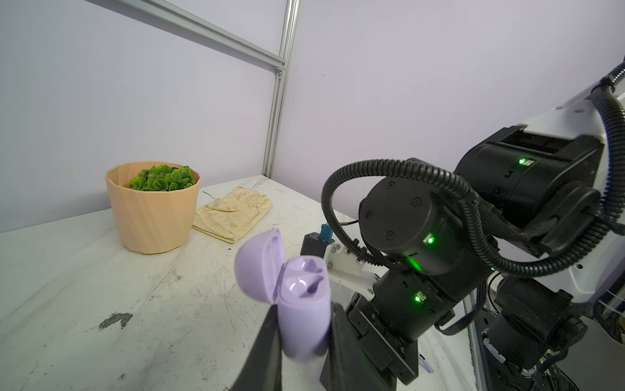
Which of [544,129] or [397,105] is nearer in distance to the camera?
[544,129]

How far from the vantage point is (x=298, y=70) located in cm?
78.2

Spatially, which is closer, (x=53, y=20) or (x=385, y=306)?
(x=385, y=306)

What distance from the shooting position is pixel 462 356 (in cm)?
35.1

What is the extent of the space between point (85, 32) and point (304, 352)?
57.2cm

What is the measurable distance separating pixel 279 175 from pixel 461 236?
809 millimetres

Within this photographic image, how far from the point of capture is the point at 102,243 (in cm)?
38.3

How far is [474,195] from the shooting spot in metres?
0.121

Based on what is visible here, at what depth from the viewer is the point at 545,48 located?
0.481m

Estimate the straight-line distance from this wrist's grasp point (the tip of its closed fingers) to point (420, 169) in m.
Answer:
0.090

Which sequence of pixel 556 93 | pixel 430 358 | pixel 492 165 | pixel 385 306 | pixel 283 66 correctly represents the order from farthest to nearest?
pixel 283 66 → pixel 556 93 → pixel 430 358 → pixel 385 306 → pixel 492 165

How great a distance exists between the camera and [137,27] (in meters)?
0.432

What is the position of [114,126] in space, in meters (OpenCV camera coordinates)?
(-0.397, -0.127, 0.454)

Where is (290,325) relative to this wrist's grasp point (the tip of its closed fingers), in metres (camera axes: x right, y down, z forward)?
(-0.005, -0.008, -0.018)

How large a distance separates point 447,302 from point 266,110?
0.785m

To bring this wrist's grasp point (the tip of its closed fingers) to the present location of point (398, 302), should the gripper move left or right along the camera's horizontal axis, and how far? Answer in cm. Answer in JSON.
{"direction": "right", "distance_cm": 8.4}

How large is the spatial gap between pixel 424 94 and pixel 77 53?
758 millimetres

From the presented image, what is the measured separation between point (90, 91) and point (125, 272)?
321mm

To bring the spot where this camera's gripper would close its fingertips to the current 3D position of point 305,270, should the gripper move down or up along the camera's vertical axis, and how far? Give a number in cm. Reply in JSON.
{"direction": "up", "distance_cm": 2.0}

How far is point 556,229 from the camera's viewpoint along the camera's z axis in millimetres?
137

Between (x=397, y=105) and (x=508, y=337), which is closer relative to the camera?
(x=508, y=337)

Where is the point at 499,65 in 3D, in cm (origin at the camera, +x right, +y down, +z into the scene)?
(46.0, -28.3, 52.3)

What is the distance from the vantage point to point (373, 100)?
67.9 cm

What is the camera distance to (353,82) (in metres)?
0.697

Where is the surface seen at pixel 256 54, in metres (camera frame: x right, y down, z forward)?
(-0.153, -0.389, 0.664)

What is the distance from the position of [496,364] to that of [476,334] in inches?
2.05

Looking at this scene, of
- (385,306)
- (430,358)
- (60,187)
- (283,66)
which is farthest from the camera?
(283,66)
